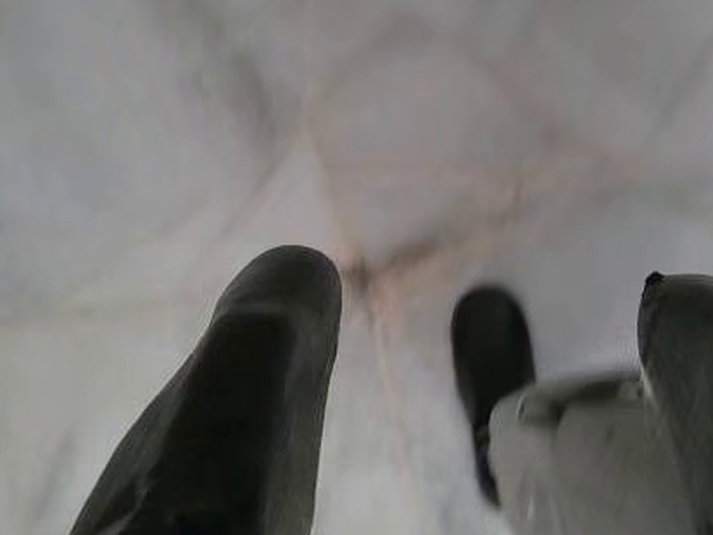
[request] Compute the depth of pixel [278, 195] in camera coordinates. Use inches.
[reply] 25.7 in, roughly.
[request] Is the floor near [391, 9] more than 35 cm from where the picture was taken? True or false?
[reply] True.
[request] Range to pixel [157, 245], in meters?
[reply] 0.675 m from the camera.
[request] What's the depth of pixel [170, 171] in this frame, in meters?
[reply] 0.670 m.
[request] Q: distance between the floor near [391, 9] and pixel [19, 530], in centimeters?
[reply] It comes to 60.2 cm.
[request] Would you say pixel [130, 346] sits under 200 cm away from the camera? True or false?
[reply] True.
